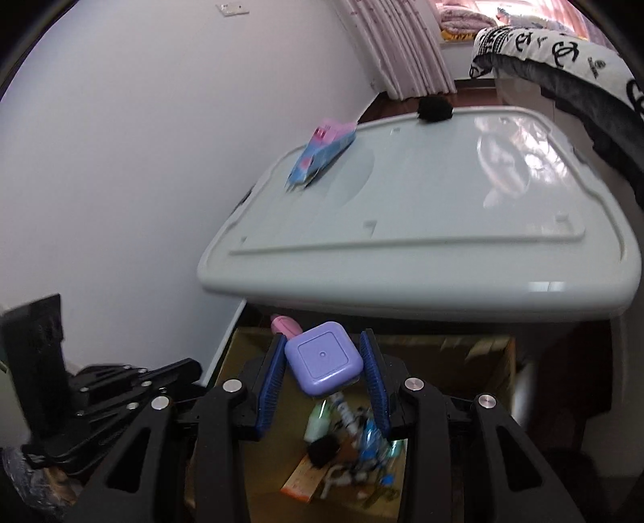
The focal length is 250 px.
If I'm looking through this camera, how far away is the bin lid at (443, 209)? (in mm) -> Around 242 millimeters.
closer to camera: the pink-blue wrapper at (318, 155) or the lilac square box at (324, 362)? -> The lilac square box.
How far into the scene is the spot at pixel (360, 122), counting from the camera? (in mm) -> Around 1381 millimeters.
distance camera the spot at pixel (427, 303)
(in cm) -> Around 19.2 centimeters.
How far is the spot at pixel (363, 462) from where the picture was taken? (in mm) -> Around 382 millimeters.
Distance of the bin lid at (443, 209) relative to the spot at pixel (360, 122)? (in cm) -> Around 148.7 centimeters.
